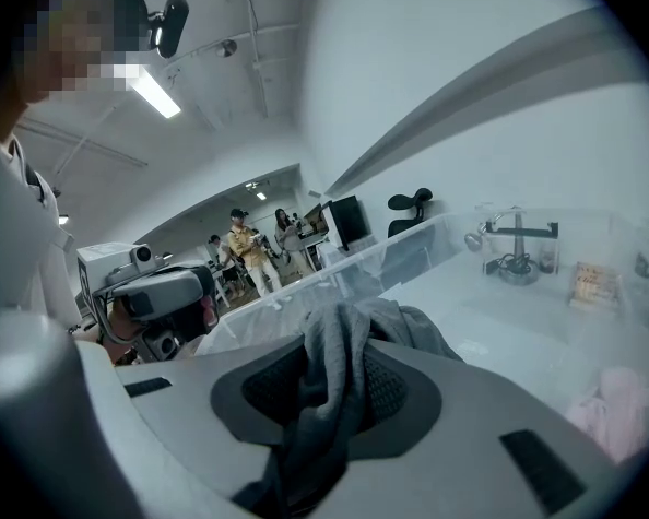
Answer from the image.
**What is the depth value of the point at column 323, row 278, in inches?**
Roughly 12.6 in.

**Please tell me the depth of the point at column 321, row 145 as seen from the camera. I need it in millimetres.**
Roughly 1806 mm.

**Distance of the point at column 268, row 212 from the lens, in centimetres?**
Roughly 481.5 cm.

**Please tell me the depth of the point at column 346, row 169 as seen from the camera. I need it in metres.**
Roughly 1.488 m.

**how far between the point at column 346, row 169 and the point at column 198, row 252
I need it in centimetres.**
Roughly 505.5 cm.

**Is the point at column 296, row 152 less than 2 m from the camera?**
No.

